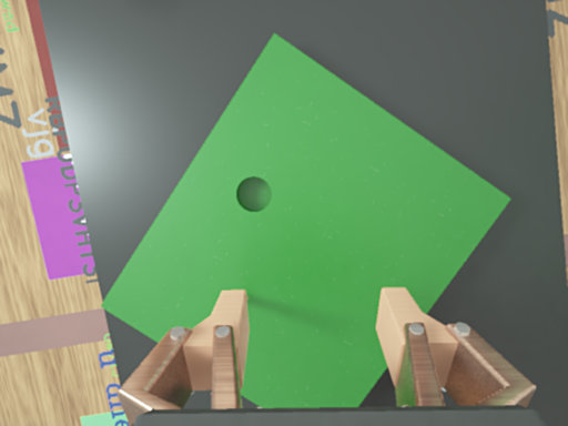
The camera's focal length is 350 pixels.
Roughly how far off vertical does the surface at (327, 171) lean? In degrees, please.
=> 90°.
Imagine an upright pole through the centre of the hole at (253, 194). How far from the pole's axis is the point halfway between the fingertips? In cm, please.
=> 5 centimetres.
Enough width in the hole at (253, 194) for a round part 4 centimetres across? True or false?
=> False.
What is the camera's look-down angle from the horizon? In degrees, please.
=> 84°.
